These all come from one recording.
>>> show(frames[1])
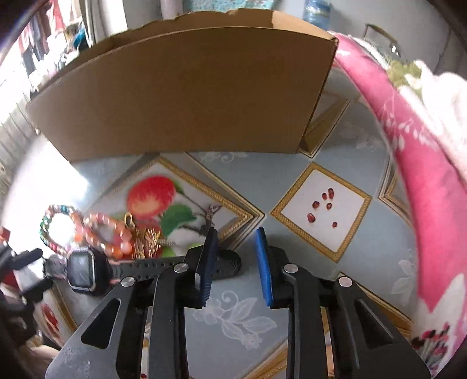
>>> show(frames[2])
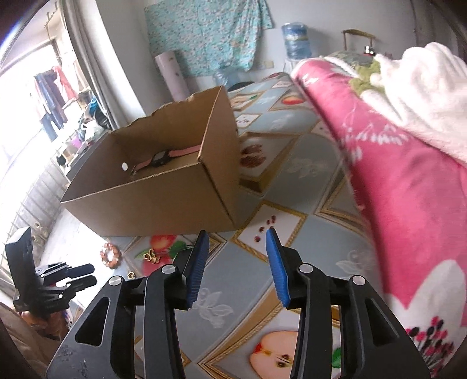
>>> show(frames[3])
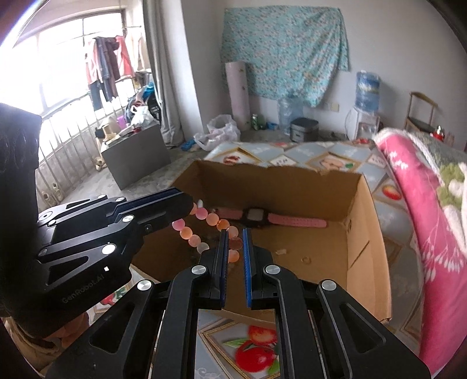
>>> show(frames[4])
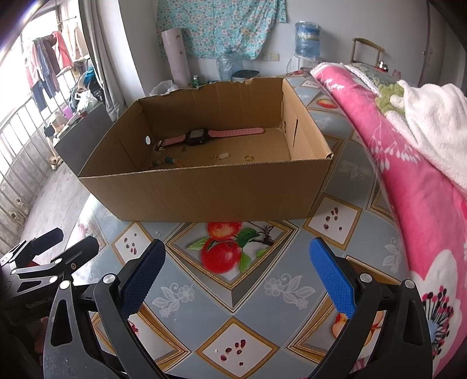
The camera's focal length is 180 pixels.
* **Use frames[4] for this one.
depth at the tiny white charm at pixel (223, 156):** 311 mm
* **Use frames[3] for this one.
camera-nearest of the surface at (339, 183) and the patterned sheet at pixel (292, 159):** the surface at (339, 183)
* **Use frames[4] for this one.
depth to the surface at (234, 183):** 163 mm
